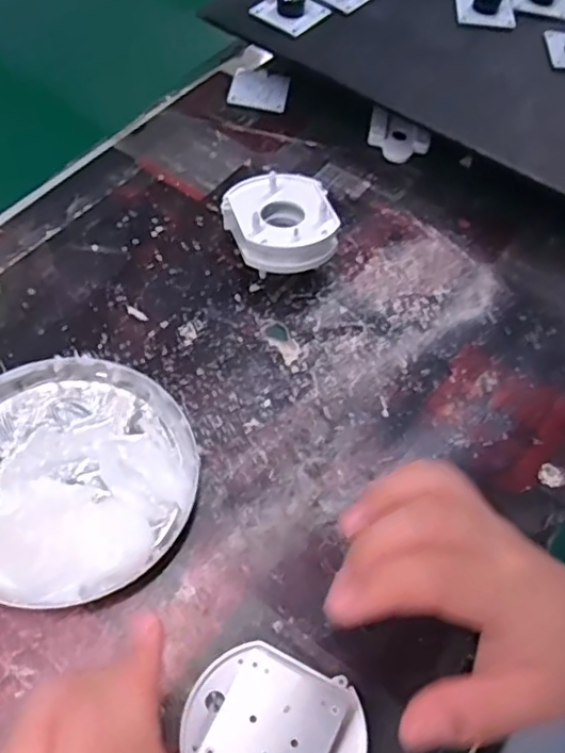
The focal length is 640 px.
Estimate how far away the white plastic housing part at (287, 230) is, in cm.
39.0
